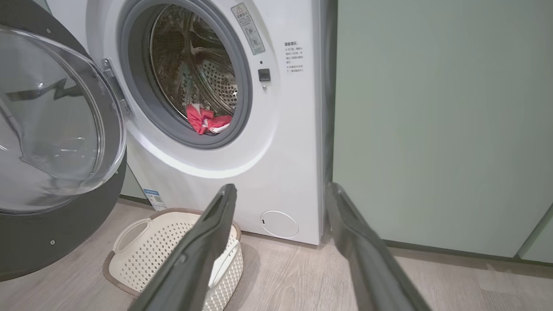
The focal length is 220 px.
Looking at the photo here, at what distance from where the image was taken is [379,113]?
410 millimetres

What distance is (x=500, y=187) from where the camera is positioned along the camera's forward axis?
1.321ft

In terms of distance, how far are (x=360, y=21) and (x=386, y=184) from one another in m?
0.32

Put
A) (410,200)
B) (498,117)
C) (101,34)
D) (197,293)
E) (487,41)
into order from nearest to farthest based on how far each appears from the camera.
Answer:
(197,293), (487,41), (498,117), (410,200), (101,34)

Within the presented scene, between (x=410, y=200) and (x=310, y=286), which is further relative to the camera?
(x=310, y=286)

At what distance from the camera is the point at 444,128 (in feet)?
1.27

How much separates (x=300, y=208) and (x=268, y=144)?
194 millimetres

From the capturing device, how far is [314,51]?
1.258ft

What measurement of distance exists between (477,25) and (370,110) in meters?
0.18

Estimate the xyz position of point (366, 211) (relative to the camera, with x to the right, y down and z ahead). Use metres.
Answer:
(0.218, 0.135, 0.526)

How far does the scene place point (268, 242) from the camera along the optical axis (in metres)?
0.70

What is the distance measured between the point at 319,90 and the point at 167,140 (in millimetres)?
449

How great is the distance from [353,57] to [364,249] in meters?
0.38

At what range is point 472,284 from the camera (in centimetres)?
50.9

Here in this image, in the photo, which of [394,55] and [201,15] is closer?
[394,55]

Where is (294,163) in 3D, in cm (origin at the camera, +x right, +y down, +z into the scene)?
(4.2, 1.9, 50.5)

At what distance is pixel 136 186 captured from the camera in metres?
0.81

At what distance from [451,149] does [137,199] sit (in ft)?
3.51

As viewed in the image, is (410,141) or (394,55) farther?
(410,141)

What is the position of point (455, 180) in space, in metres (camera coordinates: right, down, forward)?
(0.356, 0.048, 0.423)

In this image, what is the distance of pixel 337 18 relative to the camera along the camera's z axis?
37.2 cm

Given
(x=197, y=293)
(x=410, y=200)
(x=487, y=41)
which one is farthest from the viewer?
(x=410, y=200)

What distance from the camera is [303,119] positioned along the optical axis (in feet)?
1.46
